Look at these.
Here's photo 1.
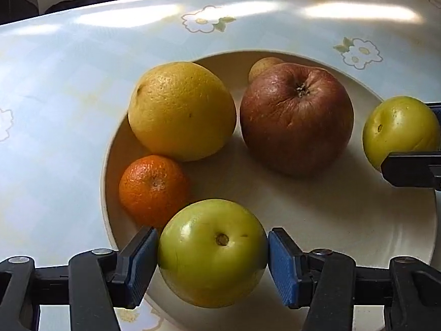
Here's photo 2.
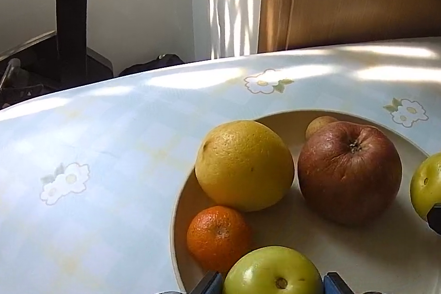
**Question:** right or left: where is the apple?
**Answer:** right

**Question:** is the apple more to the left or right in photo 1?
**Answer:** right

